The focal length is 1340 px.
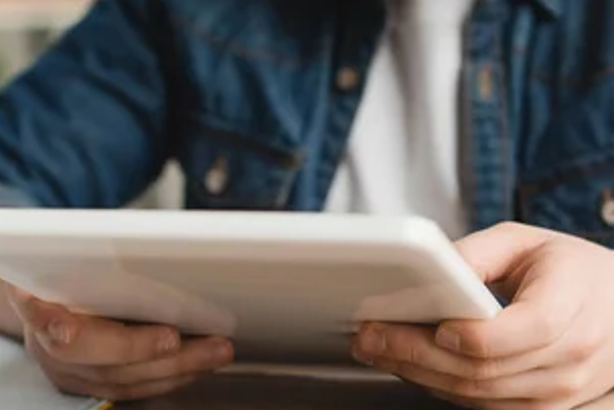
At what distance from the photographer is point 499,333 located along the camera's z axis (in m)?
0.56

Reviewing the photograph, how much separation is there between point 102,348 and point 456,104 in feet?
1.56

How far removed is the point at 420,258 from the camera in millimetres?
455

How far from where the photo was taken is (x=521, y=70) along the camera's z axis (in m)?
0.99

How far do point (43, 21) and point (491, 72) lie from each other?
2079 mm

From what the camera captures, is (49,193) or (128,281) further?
(49,193)

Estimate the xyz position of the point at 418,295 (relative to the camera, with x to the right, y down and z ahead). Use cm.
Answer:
(4, 4, 52)

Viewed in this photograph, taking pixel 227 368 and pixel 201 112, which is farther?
pixel 201 112

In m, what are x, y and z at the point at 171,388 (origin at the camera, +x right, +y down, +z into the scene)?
(-0.07, 0.09, 0.68)

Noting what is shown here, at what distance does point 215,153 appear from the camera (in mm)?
1048

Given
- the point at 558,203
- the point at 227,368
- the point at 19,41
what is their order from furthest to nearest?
the point at 19,41 > the point at 558,203 > the point at 227,368

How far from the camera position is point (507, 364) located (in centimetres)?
59

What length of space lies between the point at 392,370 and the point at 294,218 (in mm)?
182

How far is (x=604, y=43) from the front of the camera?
3.16 feet

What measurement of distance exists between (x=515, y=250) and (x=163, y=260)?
0.18 metres

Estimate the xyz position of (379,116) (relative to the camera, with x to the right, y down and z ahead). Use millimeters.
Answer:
(57, -69, 1050)

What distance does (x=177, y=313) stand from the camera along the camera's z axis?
604 millimetres

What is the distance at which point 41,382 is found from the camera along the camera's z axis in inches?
27.7

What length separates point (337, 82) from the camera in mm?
1033

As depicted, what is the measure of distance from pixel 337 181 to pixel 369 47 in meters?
0.11

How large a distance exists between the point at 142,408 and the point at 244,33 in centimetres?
44

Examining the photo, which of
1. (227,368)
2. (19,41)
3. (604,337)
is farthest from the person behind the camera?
(19,41)

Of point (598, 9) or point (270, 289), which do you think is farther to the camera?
point (598, 9)
